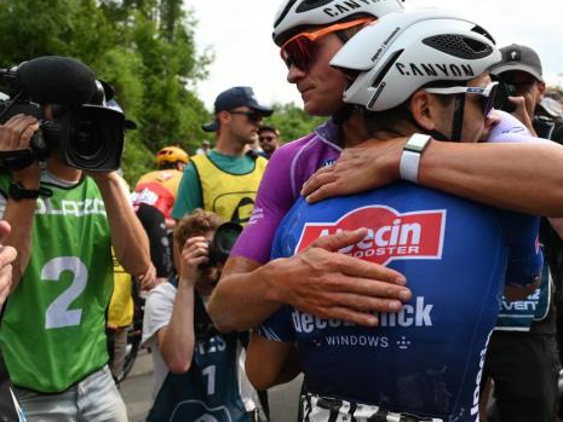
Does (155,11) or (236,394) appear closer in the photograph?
(236,394)

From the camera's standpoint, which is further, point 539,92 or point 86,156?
point 539,92

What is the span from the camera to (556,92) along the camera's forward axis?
4709mm

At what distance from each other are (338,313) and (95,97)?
1.71 metres

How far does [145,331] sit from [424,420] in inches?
79.9

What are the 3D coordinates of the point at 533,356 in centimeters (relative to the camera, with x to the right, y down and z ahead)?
(118, 68, 321)

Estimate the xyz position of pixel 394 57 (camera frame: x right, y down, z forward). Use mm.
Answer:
(268, -367, 1620)

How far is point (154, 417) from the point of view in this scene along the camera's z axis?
311cm

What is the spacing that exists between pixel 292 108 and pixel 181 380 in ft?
210

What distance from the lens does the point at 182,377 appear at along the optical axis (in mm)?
3111

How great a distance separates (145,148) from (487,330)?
27.1m

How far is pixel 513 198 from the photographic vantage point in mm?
1496

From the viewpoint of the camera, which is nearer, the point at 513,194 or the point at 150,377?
the point at 513,194

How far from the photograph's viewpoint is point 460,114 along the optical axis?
169cm

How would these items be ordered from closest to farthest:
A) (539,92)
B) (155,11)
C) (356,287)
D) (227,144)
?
(356,287)
(539,92)
(227,144)
(155,11)

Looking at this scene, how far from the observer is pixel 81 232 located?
3024 mm

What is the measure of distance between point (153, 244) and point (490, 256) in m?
3.68

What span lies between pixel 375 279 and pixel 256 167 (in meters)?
3.87

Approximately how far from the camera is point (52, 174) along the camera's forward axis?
9.89ft

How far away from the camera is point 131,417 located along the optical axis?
17.9 ft

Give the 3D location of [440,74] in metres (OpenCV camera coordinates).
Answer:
(0.37, -0.32, 1.61)

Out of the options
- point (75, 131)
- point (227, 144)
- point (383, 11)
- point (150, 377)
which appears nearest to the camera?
point (383, 11)

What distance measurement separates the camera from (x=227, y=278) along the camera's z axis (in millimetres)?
1876
